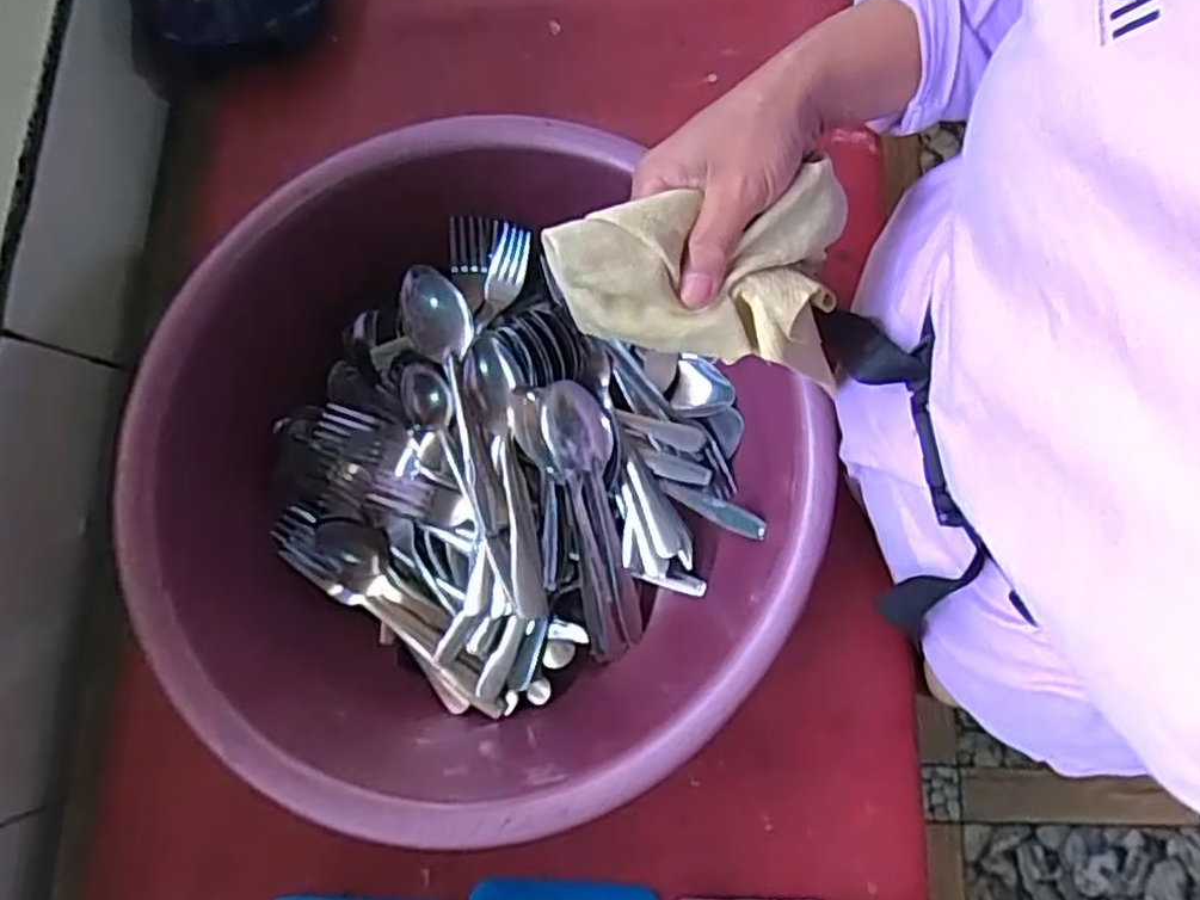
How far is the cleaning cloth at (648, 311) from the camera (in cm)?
35.5
